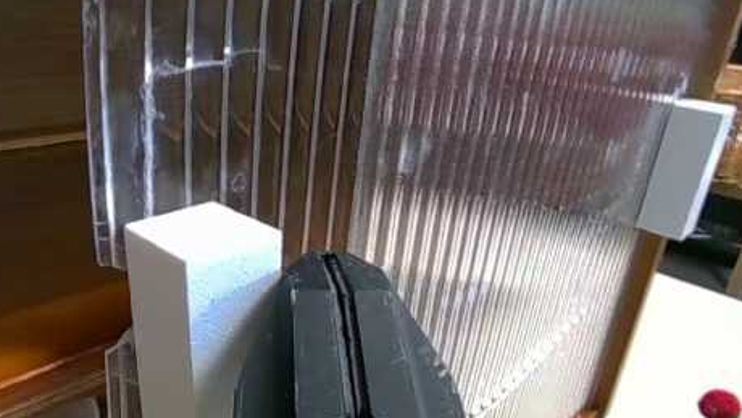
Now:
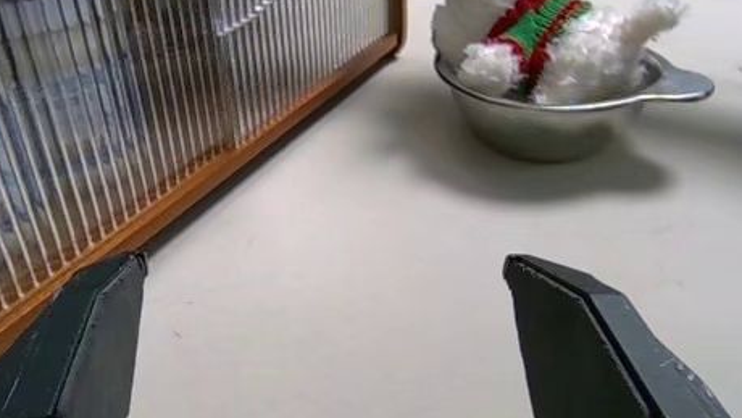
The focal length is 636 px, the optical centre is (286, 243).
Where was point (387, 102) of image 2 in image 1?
out of view
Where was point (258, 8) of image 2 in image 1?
out of view
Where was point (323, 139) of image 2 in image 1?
out of view
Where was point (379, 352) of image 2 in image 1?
out of view
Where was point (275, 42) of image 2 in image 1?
out of view
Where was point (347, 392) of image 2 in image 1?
out of view
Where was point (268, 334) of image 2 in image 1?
out of view
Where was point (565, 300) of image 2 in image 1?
on the gripper
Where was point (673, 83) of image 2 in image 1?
out of view
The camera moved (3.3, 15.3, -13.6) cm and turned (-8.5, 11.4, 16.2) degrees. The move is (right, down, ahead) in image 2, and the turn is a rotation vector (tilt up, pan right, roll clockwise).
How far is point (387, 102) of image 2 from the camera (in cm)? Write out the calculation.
In image 1: out of view, so can't triangulate
Depth ≈ 45.8 cm
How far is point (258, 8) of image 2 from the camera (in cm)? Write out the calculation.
In image 1: out of view, so can't triangulate
Depth ≈ 33.7 cm
